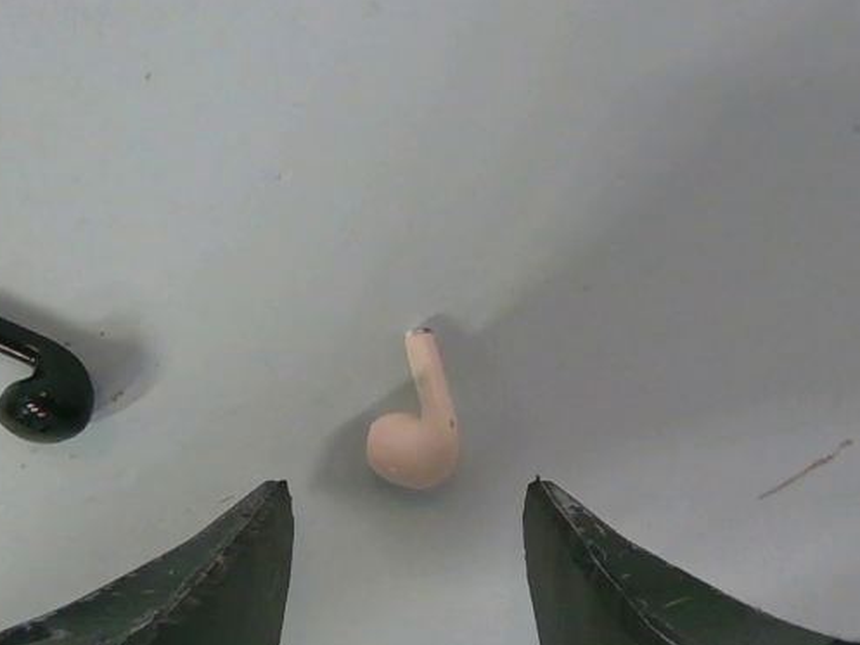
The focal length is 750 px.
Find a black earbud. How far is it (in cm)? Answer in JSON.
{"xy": [44, 407], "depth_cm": 13.9}
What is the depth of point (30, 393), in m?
0.138
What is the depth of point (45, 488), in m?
0.153
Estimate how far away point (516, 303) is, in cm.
15.5
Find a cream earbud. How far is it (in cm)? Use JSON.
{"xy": [410, 441], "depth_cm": 15.5}
